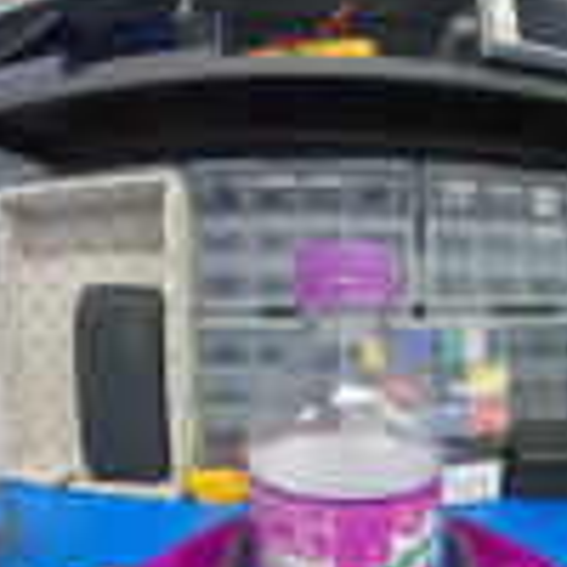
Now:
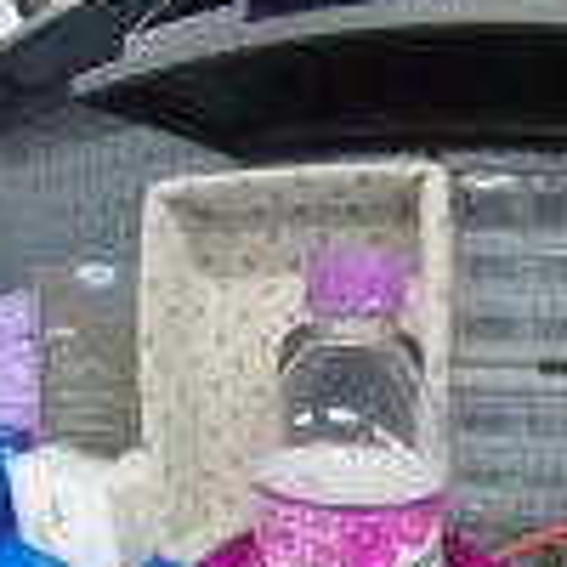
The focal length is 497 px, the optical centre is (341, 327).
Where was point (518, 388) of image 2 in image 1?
[245, 329]
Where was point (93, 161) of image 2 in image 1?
out of view
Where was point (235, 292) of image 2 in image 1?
[46, 270]
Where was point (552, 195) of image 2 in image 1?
[266, 189]
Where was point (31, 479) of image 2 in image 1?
out of view
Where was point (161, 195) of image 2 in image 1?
out of view
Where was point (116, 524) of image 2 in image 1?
out of view
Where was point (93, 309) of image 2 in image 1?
out of view
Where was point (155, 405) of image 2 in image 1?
out of view
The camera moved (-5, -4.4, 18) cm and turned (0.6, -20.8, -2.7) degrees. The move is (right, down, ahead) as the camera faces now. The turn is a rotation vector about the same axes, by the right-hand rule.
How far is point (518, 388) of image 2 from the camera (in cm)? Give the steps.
In image 1: (245, 329)
Lens distortion: too large to triangulate
Depth ≈ 40.3 cm
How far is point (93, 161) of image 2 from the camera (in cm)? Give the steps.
In image 1: out of view, so can't triangulate
Depth ≈ 74.1 cm
